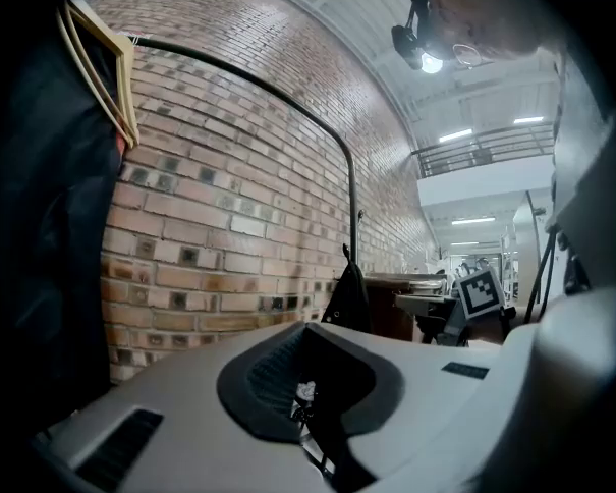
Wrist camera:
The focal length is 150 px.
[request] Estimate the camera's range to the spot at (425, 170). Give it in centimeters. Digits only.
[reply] 337.2
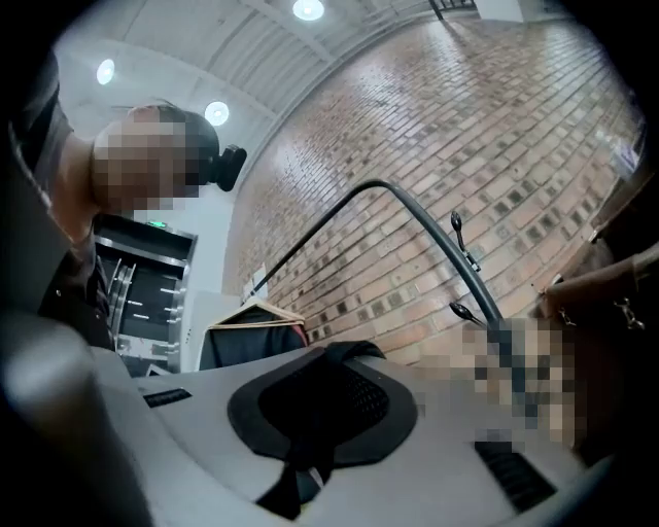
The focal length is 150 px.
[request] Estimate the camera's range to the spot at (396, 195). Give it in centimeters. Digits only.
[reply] 35.2
